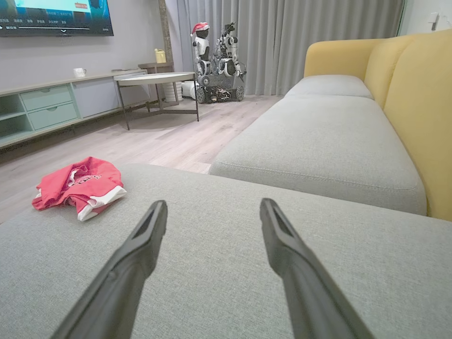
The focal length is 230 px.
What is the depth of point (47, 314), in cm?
26.7
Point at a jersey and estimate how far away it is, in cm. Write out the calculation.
Position in the image: (80, 186)
Edge pixels: (39, 210), (120, 172)
Size in the image = √((120 - 39)² + (210 - 172)²) = 89 px
Real size ≈ 17.7 cm
Depth = focal length · real size / size in the image = 230 · 17.7 / 89 = 45.7 cm
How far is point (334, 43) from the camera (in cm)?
237.9
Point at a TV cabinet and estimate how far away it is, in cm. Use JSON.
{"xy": [12, 113], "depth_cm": 174.1}
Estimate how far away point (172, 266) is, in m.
0.301
